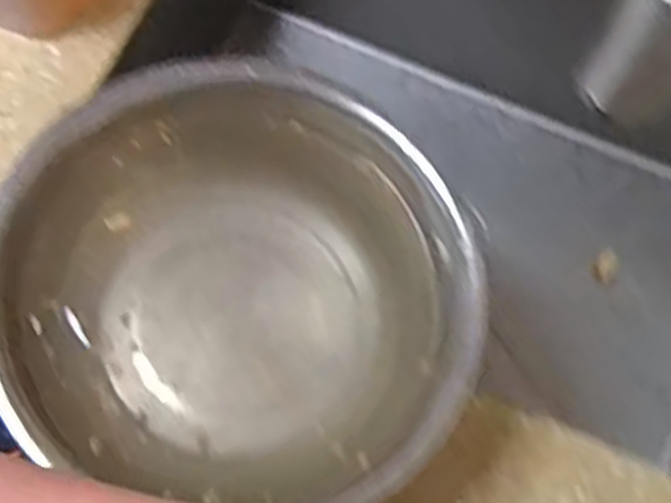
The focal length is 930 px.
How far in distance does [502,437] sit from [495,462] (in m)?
0.018

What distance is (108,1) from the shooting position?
0.745 meters

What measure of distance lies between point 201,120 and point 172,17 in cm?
35.9

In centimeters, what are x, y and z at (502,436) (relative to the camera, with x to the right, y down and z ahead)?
(11.1, 12.5, 64.0)

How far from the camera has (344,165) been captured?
62.7 centimetres

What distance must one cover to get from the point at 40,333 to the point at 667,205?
2.032ft

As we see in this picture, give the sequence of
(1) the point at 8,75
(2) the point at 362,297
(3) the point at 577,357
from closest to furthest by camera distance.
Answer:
(2) the point at 362,297, (1) the point at 8,75, (3) the point at 577,357

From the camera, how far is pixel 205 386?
0.588 meters

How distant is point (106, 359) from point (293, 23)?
53.4cm

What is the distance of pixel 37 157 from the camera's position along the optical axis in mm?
558

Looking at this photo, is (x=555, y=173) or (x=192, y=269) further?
(x=555, y=173)

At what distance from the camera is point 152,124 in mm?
598

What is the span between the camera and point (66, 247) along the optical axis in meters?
0.571

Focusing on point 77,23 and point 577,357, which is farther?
point 577,357

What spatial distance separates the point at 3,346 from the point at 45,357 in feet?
0.084

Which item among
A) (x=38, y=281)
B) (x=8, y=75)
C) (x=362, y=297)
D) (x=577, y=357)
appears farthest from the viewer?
(x=577, y=357)

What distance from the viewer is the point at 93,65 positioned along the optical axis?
27.79 inches

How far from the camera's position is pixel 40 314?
0.551 meters

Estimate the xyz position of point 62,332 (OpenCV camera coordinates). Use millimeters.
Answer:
(-166, 49, 550)

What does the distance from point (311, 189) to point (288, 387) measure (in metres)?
0.134

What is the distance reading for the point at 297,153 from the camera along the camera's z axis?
626 millimetres

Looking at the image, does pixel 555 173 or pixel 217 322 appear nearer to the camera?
pixel 217 322

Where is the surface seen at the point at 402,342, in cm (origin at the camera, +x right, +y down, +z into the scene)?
(4.2, 6.0, 61.4)
